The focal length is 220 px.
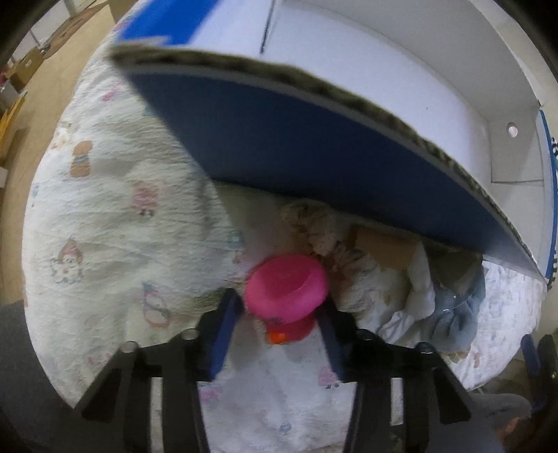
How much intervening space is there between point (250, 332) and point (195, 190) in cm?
7.3

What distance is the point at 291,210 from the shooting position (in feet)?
0.340

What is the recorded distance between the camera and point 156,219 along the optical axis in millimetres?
87

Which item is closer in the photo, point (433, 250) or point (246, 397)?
point (246, 397)

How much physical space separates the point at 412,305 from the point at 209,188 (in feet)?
0.482

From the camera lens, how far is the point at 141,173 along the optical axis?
0.275 feet

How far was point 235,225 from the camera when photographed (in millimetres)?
98

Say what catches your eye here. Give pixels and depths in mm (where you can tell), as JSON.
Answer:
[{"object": "cream plush", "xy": [314, 226], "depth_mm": 106}, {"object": "pink soft toy", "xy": [286, 290], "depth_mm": 98}, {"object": "blue box", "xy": [314, 153]}, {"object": "pale blue cloth", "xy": [453, 314], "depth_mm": 122}]

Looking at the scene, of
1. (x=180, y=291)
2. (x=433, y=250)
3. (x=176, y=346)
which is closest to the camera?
(x=176, y=346)

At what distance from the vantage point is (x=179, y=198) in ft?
0.296

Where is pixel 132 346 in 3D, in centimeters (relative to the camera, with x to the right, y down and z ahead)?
(-5.8, 4.4, 6.4)

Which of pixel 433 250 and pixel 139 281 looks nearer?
pixel 139 281

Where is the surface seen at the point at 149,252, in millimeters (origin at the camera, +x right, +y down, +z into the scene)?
(-58, 7, 86)

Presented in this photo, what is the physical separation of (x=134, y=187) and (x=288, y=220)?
7.8 cm

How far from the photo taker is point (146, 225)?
8.6 cm

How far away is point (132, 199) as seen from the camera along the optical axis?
0.083 meters

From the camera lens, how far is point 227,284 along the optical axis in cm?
9.7

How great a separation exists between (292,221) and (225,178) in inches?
1.50
